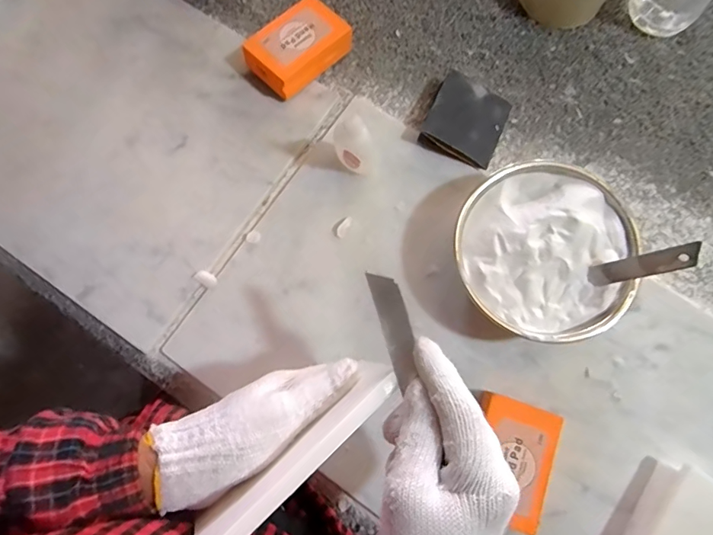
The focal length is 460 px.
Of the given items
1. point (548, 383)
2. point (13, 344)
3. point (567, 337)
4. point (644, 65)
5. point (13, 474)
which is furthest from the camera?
point (13, 344)

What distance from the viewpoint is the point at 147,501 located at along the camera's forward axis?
0.885 feet

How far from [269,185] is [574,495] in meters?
0.38

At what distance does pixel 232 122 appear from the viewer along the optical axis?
0.46 meters

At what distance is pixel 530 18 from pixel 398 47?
0.470ft

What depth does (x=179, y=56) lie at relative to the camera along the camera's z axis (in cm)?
46.8

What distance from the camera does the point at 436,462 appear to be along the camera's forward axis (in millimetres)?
253

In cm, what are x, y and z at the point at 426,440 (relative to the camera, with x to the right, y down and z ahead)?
(3.9, 9.6, 25.7)

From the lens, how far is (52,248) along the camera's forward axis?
0.43 metres

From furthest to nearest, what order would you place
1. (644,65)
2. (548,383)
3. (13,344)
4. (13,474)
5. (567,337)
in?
(13,344) → (644,65) → (548,383) → (567,337) → (13,474)

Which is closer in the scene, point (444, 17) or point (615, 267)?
point (615, 267)

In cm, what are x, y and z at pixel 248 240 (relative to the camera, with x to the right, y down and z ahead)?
(-10.0, -2.5, 43.0)

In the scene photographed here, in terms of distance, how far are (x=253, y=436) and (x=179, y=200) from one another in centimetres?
25.9

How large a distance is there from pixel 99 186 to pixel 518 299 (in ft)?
1.30

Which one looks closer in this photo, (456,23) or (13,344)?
(456,23)

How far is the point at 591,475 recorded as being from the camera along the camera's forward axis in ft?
1.27

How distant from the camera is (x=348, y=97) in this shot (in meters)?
0.47

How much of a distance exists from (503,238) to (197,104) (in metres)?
0.32

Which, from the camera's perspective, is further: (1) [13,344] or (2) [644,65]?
(1) [13,344]

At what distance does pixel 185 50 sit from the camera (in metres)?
0.47

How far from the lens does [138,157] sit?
451 millimetres

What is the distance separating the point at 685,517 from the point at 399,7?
0.53 metres

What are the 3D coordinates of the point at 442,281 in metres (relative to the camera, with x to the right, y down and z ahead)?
(0.078, 0.013, 0.421)
